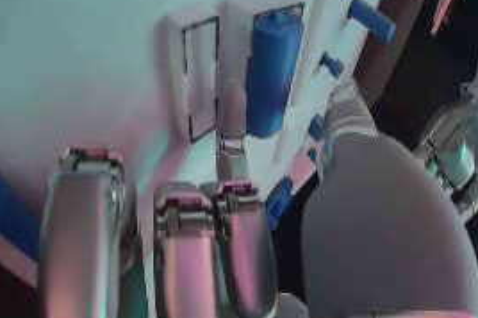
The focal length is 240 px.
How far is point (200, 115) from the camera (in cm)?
11.7
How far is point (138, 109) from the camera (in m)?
0.098
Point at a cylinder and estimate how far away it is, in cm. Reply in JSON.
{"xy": [273, 65], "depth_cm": 11.3}
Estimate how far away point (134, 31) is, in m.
0.078
